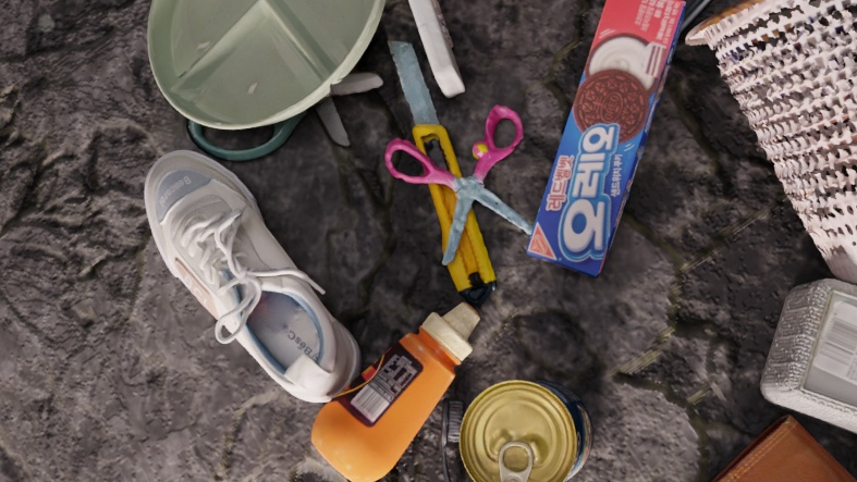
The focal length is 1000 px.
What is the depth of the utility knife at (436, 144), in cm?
77.9
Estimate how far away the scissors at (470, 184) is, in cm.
76.0
